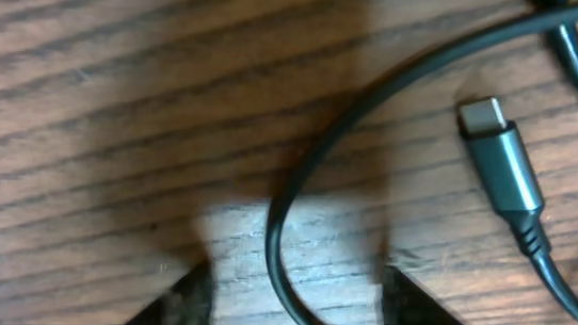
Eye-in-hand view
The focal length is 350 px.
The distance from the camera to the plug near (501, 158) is 3.1 in.
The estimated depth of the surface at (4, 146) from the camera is 3.1 in.
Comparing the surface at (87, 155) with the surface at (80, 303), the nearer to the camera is the surface at (87, 155).
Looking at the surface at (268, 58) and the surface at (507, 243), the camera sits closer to the surface at (268, 58).
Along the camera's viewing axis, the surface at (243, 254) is 3.7 in out.
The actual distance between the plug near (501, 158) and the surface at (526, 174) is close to 0.3 in.
